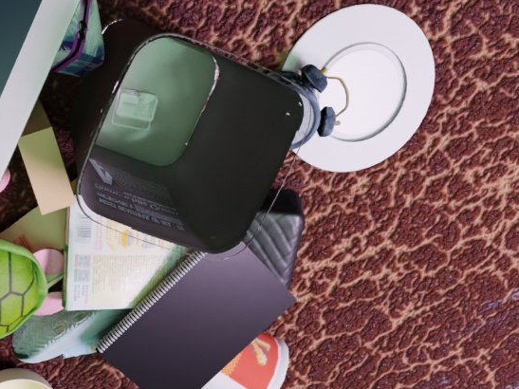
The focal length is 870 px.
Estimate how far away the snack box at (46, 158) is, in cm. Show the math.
Edges: (36, 103), (70, 206)
Actual span ≈ 11.7 cm
Span in pixels = √((70 − 36)² + (206 − 103)²) = 108 px
Distance from the camera = focal length × actual span / span in pixels = 870 × 11.7 / 108 = 94.2 cm
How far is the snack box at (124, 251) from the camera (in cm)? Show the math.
Edges: (67, 252), (187, 252)
Actual span ≈ 13.8 cm
Span in pixels = 187 − 67 = 120 px
Distance from the camera = focal length × actual span / span in pixels = 870 × 13.8 / 120 = 100.0 cm
